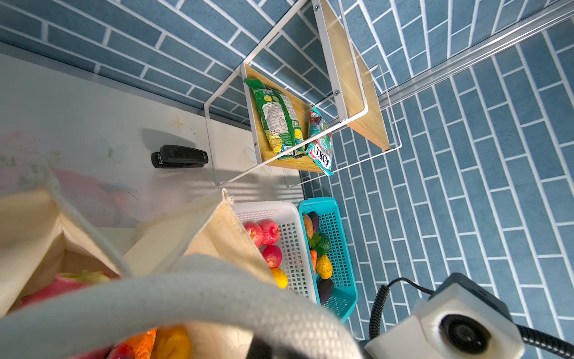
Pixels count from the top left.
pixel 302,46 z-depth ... 0.402 metres
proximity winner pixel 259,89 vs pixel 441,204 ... pixel 259,89
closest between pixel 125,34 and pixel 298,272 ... pixel 125,34
